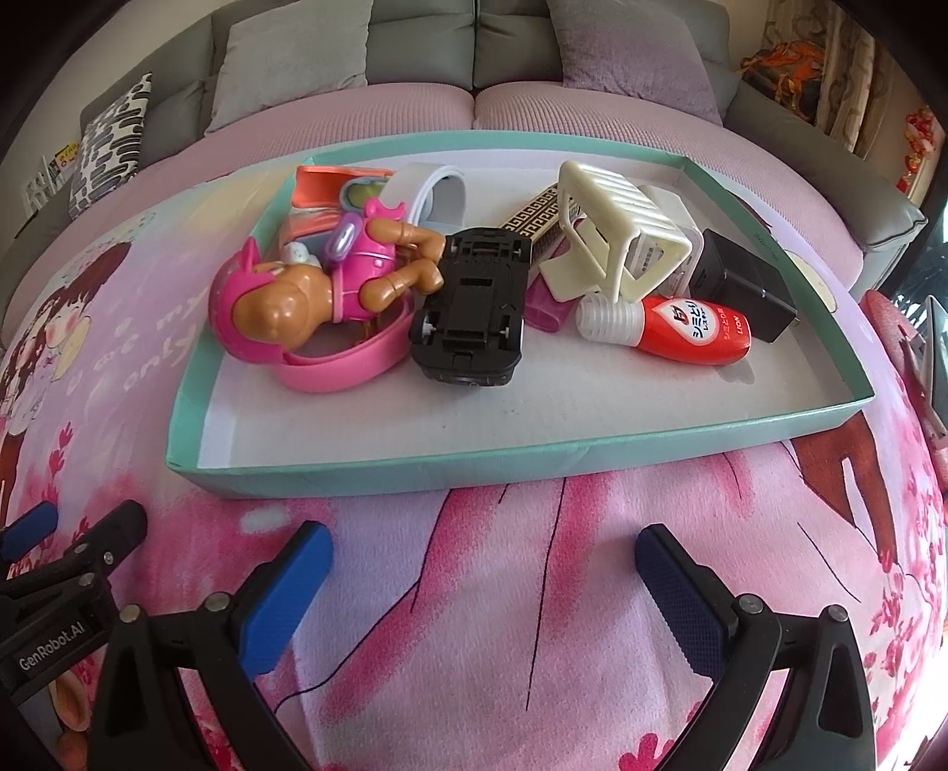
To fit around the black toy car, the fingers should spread 32 mm.
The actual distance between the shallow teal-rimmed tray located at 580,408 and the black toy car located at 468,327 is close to 49 mm.
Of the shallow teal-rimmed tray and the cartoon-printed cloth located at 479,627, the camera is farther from the shallow teal-rimmed tray.
